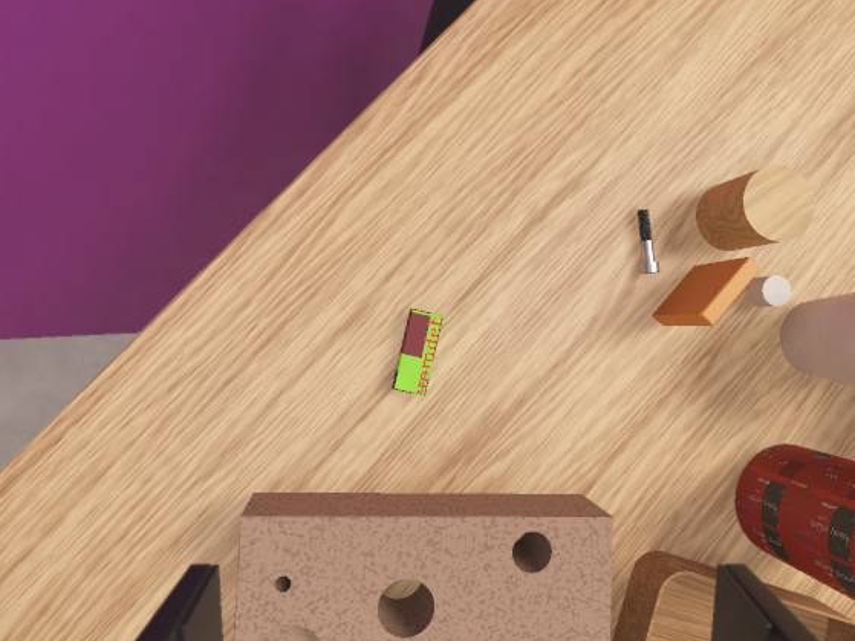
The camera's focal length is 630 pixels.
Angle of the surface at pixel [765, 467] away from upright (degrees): 0
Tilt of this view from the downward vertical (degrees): 8
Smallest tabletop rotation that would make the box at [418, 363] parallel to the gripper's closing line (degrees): 77
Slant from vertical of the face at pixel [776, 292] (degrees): 90
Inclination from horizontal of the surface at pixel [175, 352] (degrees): 0
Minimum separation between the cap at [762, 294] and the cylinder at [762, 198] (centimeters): 2.2
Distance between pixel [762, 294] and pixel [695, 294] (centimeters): 5.9
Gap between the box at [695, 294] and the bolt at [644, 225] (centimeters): 1.7
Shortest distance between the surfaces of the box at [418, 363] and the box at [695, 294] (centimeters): 14.1
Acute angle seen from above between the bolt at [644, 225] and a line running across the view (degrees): 84
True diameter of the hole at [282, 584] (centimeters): 0.9
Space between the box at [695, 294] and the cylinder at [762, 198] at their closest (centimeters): 1.9
